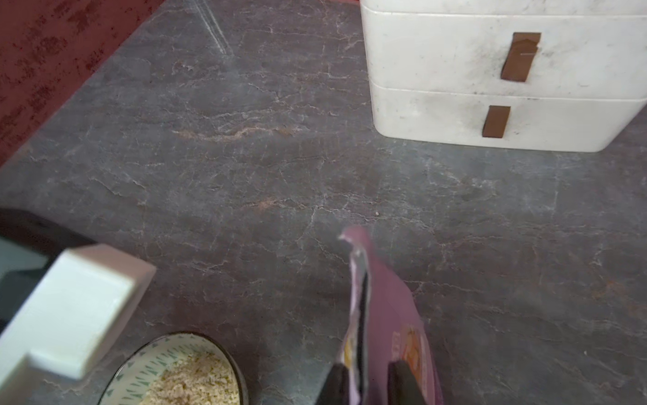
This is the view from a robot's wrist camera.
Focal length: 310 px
Straight-line distance, the spot at (224, 58) to the white foam drawer box at pixel (525, 53) in cm? Just the number.
Answer:
42.9
How much farther than the spot at (115, 251) is the white foam drawer box at pixel (525, 53) from the camera in cm? Just the number.
Answer:
12.2
Report the depth value at the spot at (180, 28). In cm, please. Just the number.
Answer:
56.5
What's farther from the viewpoint: the spot at (613, 14) or the spot at (174, 371)?
Answer:
spot at (174, 371)
